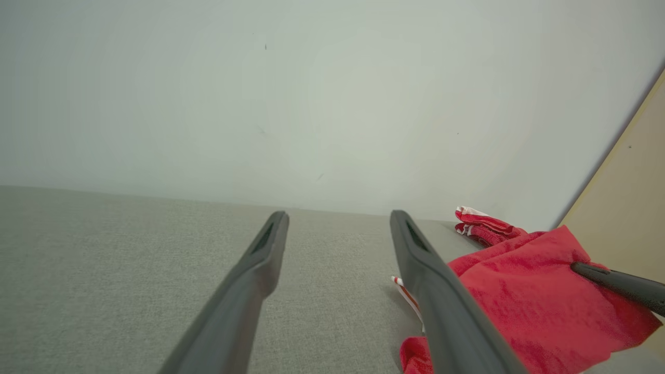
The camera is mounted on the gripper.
Taking depth into account, point (113, 141) and point (72, 293) are 375 millimeters apart.
In this photo, of point (72, 293) and point (51, 241), the one closer to the camera is point (72, 293).
The range from the camera to point (138, 190) is 519 millimeters.
